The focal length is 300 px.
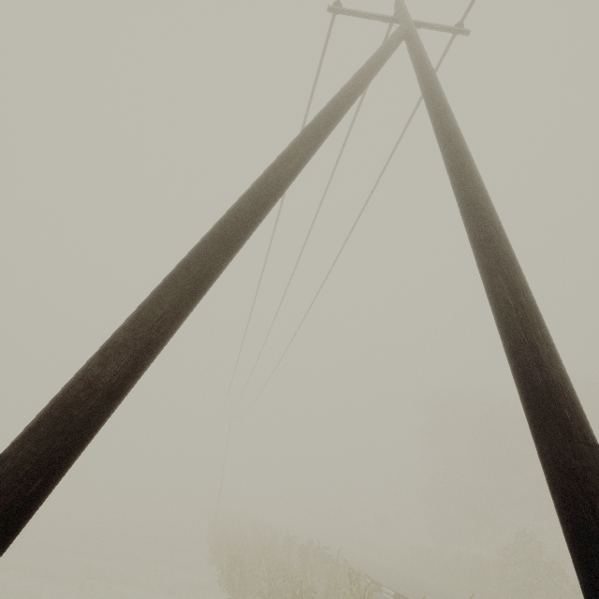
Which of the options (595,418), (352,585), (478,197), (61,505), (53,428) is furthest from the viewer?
(61,505)

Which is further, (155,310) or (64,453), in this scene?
(155,310)

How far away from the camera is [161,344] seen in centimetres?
164

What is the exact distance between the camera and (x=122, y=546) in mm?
22812

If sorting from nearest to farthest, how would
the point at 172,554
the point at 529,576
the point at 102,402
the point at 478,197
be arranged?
the point at 102,402
the point at 478,197
the point at 529,576
the point at 172,554

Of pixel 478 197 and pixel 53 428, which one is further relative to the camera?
pixel 478 197

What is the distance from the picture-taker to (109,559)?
61.6ft

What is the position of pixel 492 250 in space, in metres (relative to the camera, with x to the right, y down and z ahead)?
(1.44, -0.37, 2.23)

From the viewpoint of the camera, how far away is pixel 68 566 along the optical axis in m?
16.3

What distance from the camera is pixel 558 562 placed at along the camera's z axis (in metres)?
17.6

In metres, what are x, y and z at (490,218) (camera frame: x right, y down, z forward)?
(1.53, -0.65, 2.39)

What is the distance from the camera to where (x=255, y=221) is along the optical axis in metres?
2.20

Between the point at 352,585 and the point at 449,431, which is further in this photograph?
the point at 449,431

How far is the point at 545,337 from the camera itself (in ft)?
5.89

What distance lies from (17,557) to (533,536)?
2989cm

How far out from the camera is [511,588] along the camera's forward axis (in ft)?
55.7

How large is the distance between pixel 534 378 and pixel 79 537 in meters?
34.8
